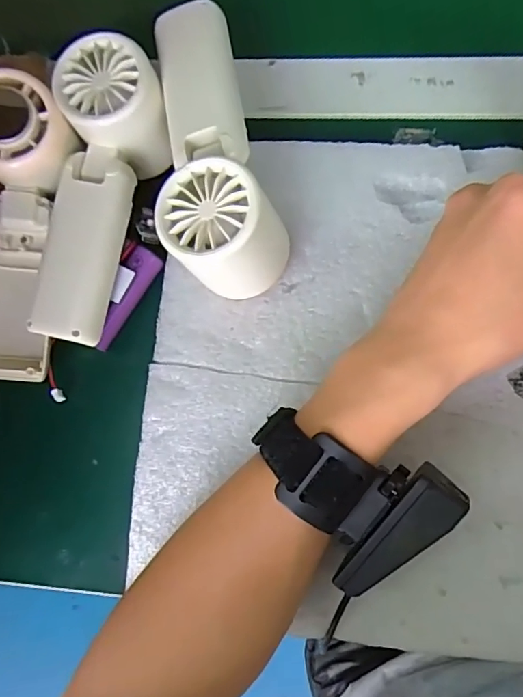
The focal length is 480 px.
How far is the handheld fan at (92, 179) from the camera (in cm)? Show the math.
Opposite edges: (120, 34), (90, 346)
True size ≈ 17.9 cm
Size in the image = √((120 − 90)² + (346 − 34)²) = 313 px
Distance from the camera = focal length × true size / size in the image = 480 × 17.9 / 313 = 27.5 cm
